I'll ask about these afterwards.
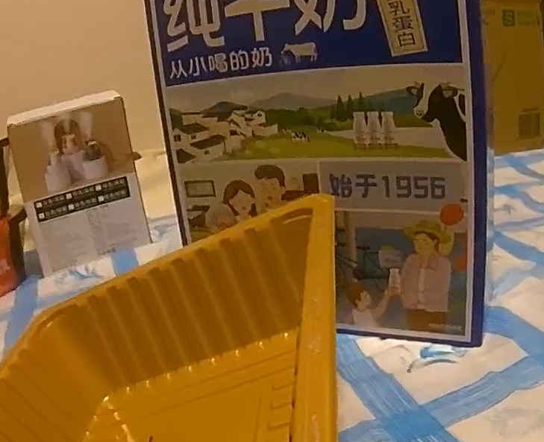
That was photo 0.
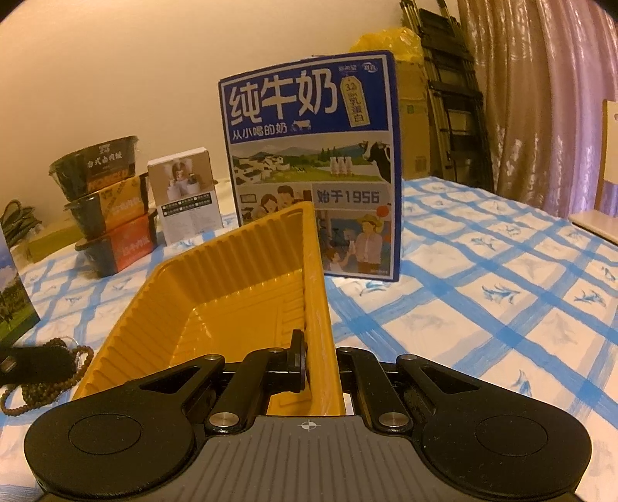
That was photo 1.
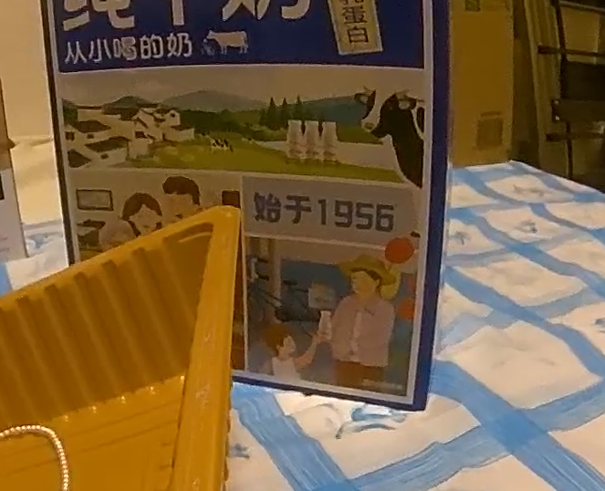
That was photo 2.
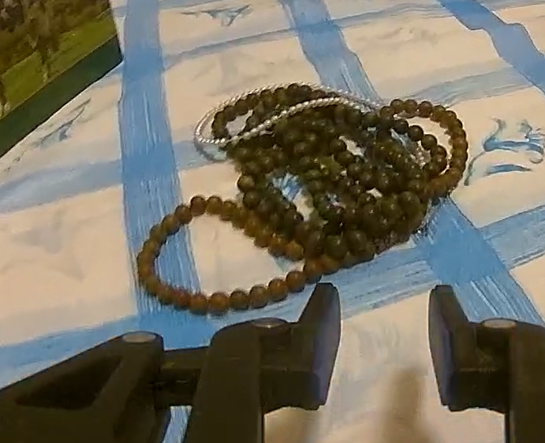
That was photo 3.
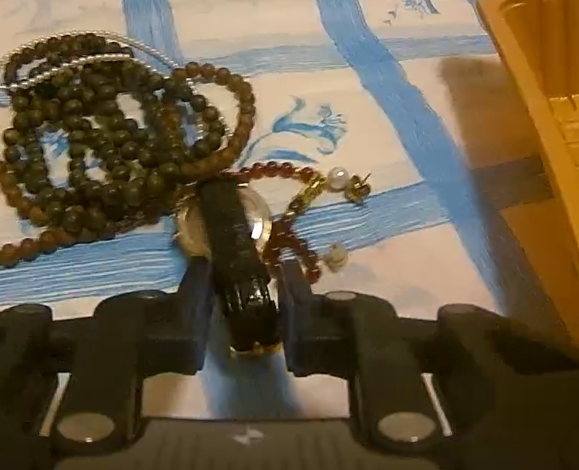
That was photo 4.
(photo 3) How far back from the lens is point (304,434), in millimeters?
181
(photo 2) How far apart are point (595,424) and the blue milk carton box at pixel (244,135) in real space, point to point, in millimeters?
249
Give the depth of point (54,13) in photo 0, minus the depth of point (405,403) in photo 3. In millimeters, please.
873
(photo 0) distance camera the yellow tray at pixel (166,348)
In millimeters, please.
298
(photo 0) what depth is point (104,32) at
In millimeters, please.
1099
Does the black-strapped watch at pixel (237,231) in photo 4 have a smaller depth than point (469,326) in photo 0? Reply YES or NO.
YES
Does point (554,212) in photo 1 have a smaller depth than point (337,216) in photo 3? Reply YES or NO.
NO
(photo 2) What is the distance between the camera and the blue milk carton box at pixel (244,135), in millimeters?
350
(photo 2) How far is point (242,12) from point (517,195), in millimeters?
551
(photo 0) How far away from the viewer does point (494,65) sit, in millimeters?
812
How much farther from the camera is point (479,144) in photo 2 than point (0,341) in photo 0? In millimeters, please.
486
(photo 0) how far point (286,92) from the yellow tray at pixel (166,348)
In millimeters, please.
174
